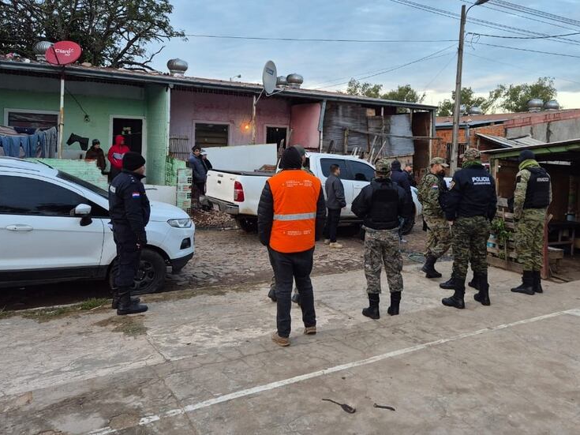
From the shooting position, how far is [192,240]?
21.0ft

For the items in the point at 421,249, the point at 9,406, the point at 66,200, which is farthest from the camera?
the point at 421,249

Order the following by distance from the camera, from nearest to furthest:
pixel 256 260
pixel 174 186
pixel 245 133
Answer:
pixel 256 260 → pixel 174 186 → pixel 245 133

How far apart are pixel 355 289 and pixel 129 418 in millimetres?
4016

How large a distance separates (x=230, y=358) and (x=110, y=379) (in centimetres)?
96

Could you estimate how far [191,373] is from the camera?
3.69m

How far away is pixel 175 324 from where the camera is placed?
4.90 metres

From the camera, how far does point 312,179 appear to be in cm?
435

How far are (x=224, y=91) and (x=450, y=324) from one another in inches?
456

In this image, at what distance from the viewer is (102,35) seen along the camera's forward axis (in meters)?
21.7

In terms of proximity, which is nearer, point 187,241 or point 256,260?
point 187,241

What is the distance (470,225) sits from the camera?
5602 mm

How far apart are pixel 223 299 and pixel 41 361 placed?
2289mm

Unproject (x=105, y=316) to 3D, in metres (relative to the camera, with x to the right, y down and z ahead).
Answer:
(-1.98, 1.07, 5.09)

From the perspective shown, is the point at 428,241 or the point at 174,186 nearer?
the point at 428,241

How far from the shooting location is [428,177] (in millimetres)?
7277

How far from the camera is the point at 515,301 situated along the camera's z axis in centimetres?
615

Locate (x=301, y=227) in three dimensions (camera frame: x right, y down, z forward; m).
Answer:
(0.10, 0.09, 4.22)

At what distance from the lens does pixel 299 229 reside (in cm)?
421

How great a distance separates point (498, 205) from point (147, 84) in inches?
399

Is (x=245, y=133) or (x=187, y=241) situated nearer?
(x=187, y=241)

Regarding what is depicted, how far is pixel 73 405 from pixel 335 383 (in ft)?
6.09

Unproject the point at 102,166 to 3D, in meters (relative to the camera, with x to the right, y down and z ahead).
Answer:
(-4.96, -1.36, 12.52)
